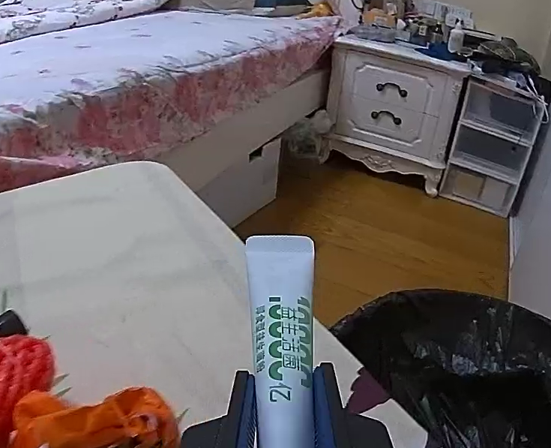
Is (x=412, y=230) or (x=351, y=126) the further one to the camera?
(x=351, y=126)

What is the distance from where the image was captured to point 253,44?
1.251 meters

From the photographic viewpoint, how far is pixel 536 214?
1290 mm

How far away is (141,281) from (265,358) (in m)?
0.182

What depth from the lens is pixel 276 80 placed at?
4.553 ft

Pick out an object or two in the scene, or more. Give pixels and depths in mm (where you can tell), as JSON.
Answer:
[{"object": "bed", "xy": [67, 90], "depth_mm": 710}, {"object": "small dark bottle", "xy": [7, 324]}, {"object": "cream floral cloth", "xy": [97, 248], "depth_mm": 305}, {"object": "white nightstand", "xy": [397, 105], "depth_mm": 1731}]

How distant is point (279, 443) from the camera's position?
3.90 inches

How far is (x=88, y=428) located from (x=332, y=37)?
5.751ft

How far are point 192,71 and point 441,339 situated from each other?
2.693 ft

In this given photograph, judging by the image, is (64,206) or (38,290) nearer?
(38,290)

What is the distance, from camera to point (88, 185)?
37.9 centimetres

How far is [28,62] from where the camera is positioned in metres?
0.892

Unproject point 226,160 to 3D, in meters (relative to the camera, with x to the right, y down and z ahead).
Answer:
(-0.138, -0.180, 1.283)

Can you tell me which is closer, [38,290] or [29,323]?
[29,323]

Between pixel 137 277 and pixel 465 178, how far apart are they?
175.0 cm

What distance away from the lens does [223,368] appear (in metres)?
0.226

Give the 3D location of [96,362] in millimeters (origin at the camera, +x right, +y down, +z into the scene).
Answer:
(-95, 71, 221)

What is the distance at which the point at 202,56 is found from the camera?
1.050m
